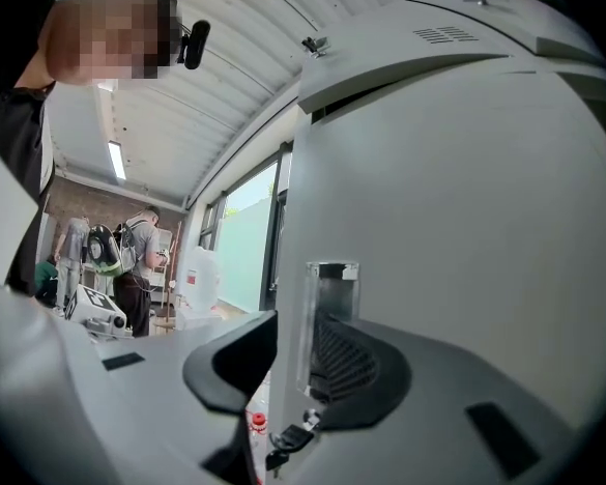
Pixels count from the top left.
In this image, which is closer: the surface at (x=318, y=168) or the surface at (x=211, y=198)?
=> the surface at (x=318, y=168)
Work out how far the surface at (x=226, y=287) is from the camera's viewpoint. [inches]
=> 80.0 in
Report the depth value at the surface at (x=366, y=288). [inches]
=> 4.3 in
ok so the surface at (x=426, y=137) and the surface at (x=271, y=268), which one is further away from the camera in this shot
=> the surface at (x=271, y=268)
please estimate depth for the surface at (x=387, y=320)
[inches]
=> 3.9 in
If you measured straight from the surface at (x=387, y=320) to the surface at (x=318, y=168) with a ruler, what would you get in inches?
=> 5.8 in
